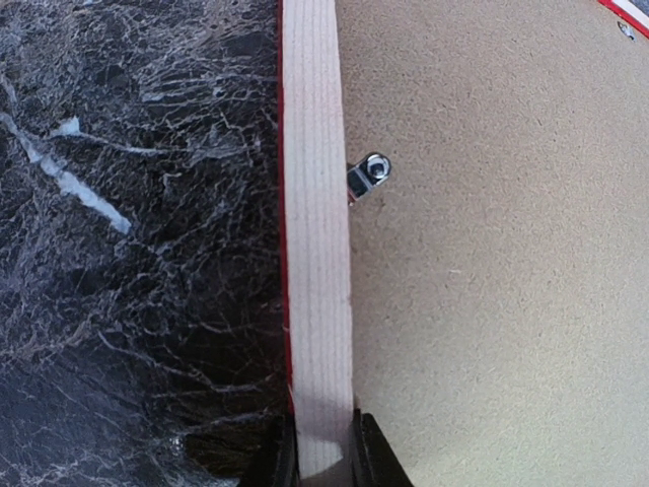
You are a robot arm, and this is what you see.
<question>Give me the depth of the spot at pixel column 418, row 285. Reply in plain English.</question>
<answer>Estimated at 10 centimetres.</answer>
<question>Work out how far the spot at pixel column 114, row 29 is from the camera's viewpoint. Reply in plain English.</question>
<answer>Around 9 centimetres.</answer>
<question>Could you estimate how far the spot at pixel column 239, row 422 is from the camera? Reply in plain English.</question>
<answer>10 centimetres or so.</answer>
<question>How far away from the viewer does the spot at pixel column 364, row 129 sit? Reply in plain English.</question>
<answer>About 10 centimetres.</answer>
